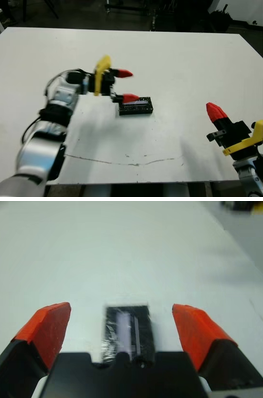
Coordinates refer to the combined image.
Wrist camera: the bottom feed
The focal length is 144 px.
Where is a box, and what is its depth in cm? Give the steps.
Location: (127, 330)
Endpoints: (104, 335), (152, 335)
Span in pixels = 152 − 104 = 48 px
Actual span ≈ 5.6 cm
Distance = focal length × actual span / span in pixels = 144 × 5.6 / 48 = 16.8 cm
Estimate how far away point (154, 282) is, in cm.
25.5
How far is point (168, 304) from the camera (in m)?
0.221
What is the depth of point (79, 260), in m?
0.315
